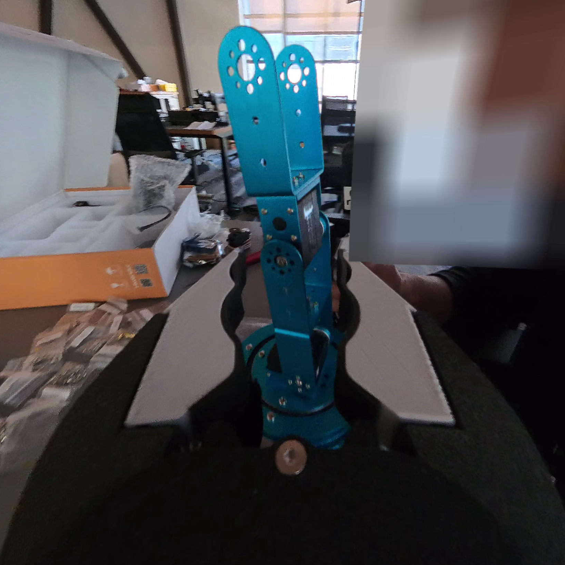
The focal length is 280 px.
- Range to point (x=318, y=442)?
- Roughly 19.7 cm from the viewpoint.
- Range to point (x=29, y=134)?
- Roughly 48.8 cm from the viewpoint.
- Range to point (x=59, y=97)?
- Roughly 52.9 cm from the viewpoint.
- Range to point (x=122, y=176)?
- Roughly 270.3 cm from the viewpoint.
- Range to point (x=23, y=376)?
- Roughly 32.4 cm from the viewpoint.
